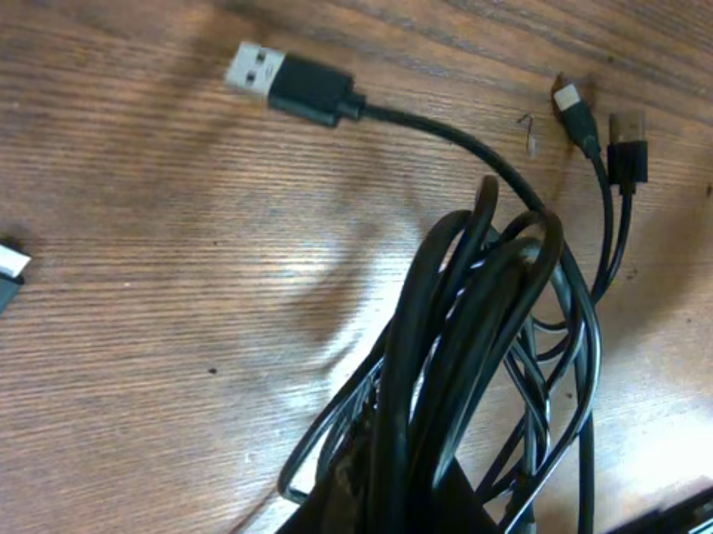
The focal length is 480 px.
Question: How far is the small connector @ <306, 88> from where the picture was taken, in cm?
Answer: Maybe 13.1 centimeters.

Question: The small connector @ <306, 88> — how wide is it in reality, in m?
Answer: Just about 0.015 meters.

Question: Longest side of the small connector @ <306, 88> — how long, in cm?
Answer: About 3.6 centimeters, I think.

